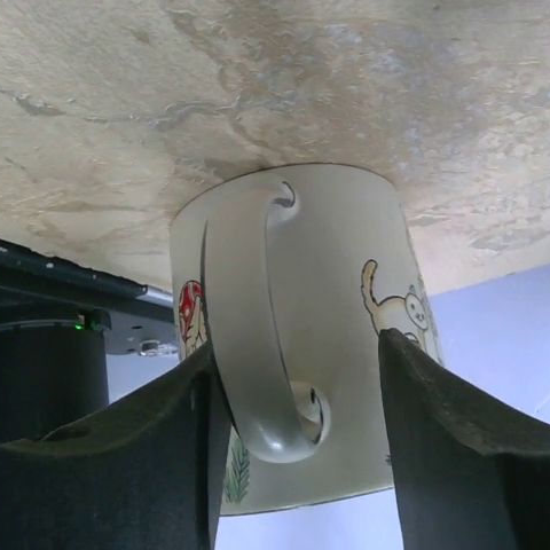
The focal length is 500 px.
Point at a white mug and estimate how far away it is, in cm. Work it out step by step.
Position in the image: (296, 272)
Endpoints: (267, 170), (344, 496)
Apparent span = √((344 - 267)² + (496 - 170)²) = 335 px
Real span ≈ 10.7 cm
Distance from the camera = focal length × real span / apparent span = 500 × 10.7 / 335 = 16.0 cm
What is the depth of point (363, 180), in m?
0.18
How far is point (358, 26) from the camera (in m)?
0.12
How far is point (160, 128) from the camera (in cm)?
14.3
